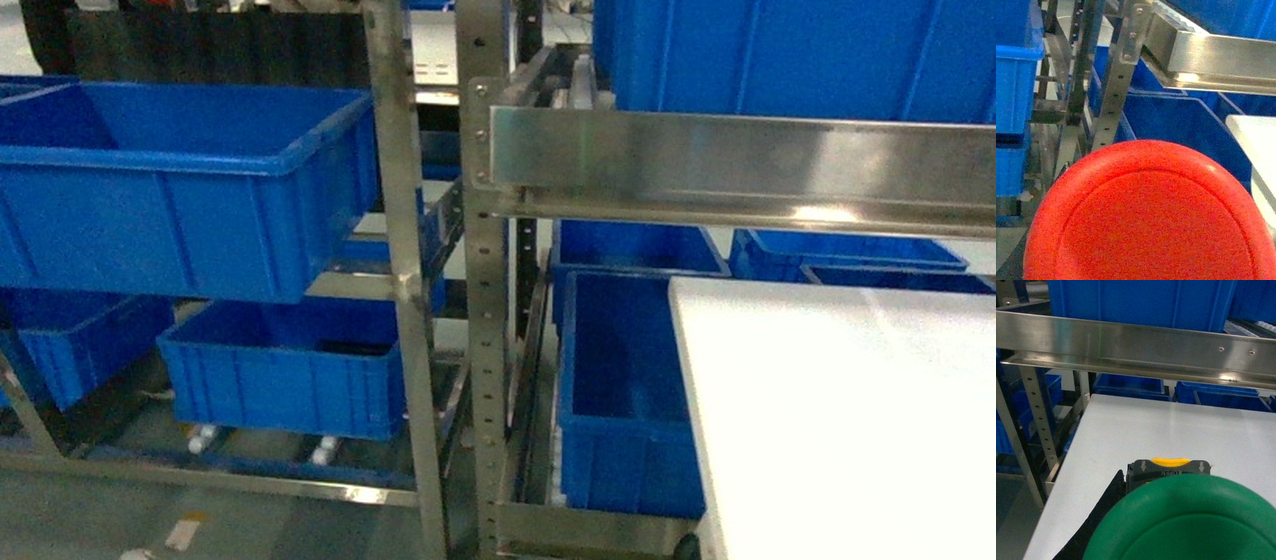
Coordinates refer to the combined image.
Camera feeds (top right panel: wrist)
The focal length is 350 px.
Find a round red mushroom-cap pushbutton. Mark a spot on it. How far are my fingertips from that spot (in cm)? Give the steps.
Where the fingertips would meet: pixel (1126, 173), depth ~ 10.0 cm
Round red mushroom-cap pushbutton: pixel (1152, 220), depth ~ 7.1 cm
Ahead = object depth - fingertip depth = 7.1 - 10.0 = -2.9 cm
Right of the fingertips ~ 0.3 cm
Down from the fingertips ~ 0.3 cm
Total distance = sqrt(ahead**2 + right**2 + down**2) = sqrt((-2.9)**2 + 0.3**2 + 0.3**2) = 2.9 cm
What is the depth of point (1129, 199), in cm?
7.2
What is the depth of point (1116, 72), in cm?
72.5
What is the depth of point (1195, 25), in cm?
67.8
